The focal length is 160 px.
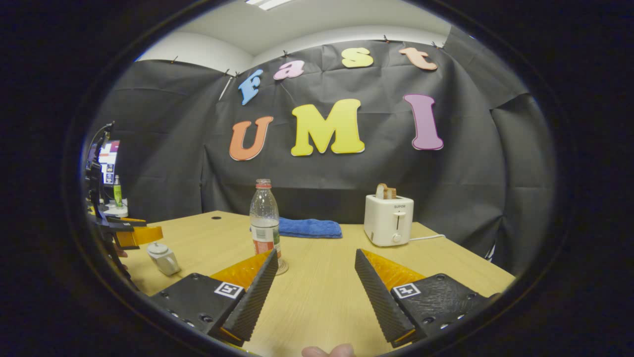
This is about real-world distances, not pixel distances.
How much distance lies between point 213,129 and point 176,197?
2.158 ft

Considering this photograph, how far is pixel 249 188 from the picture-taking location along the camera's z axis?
87.1cm

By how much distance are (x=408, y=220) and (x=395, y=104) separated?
629 millimetres

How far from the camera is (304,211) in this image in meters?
0.79

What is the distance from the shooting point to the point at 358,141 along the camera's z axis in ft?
2.28

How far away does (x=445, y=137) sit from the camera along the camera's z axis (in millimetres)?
538

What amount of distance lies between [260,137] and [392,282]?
968 millimetres

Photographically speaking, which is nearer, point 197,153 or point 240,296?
point 240,296

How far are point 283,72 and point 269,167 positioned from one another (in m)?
0.82

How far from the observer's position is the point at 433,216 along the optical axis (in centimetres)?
59.9

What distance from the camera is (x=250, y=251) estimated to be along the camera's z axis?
412 millimetres

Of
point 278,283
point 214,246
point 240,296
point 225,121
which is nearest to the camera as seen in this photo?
point 240,296

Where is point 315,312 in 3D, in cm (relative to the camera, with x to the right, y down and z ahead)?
(0.0, 20.5, 18.4)

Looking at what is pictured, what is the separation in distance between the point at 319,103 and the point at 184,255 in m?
0.94

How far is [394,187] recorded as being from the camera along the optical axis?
2.151 feet

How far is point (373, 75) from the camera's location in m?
0.64

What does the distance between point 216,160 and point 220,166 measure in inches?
2.79

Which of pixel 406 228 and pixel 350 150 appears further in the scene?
pixel 350 150

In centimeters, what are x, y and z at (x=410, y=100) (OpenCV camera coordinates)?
(47.0, -51.9, 57.9)

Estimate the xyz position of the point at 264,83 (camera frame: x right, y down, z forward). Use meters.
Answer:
(-0.368, -0.911, 0.885)

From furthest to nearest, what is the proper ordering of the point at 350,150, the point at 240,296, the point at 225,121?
the point at 225,121 > the point at 350,150 > the point at 240,296

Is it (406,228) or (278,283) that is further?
(406,228)

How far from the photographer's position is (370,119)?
0.67 meters
